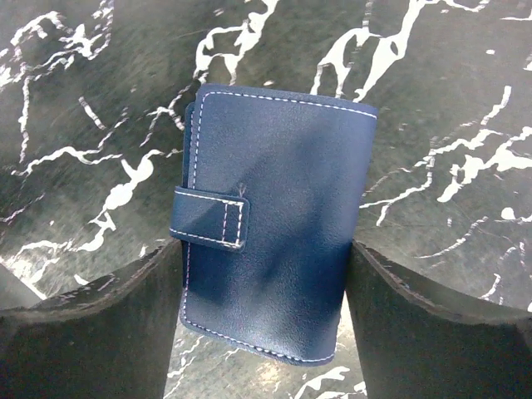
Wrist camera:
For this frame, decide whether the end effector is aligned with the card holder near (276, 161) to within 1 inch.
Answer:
no
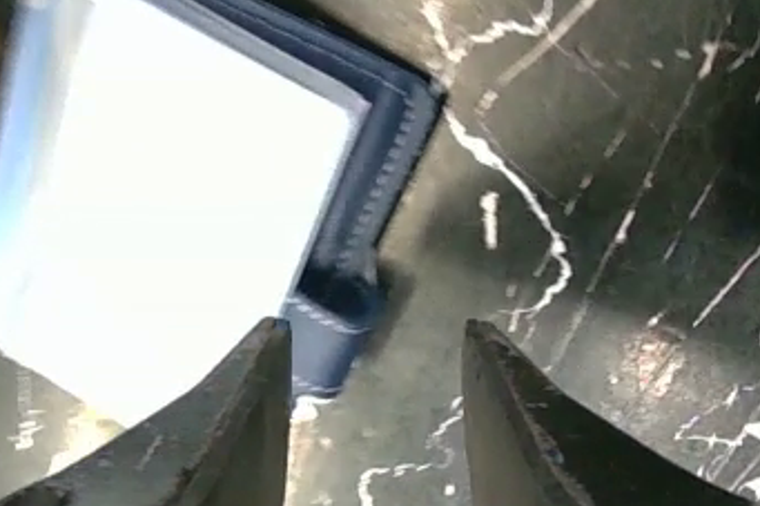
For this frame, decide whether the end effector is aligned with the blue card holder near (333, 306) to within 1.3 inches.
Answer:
yes
